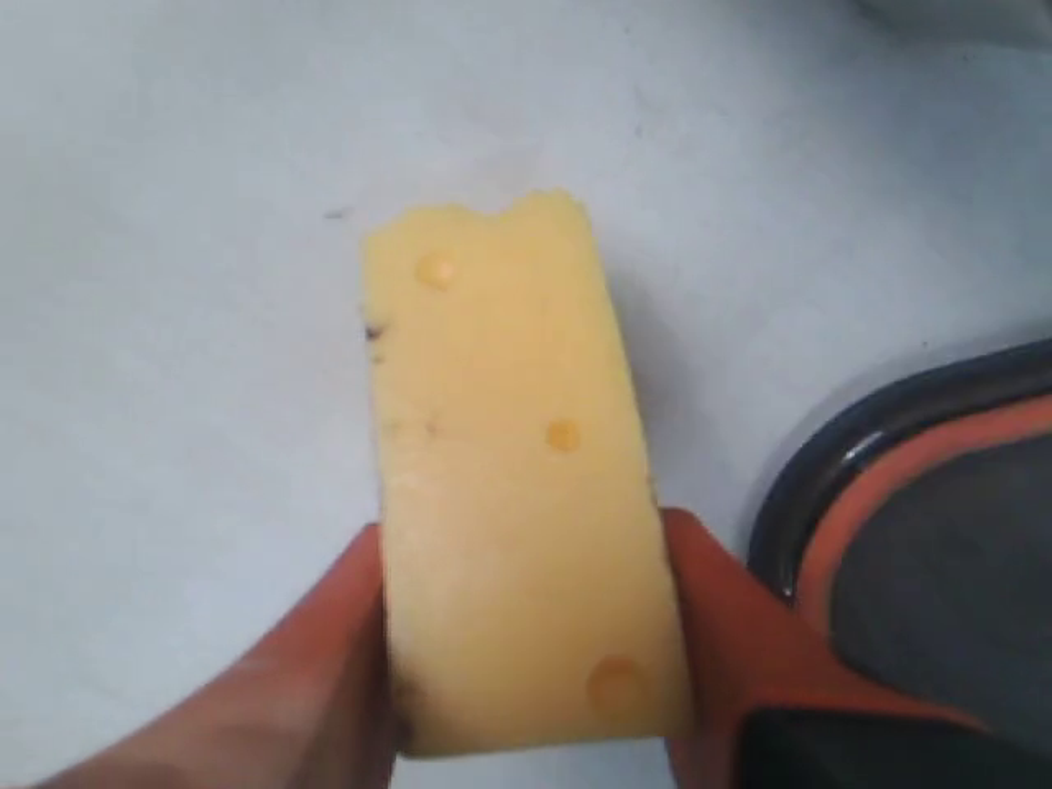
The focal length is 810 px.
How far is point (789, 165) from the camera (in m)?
0.141
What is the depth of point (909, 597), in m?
0.168
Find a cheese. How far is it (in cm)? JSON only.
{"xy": [535, 633], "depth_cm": 8.7}
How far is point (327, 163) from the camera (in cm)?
13.4
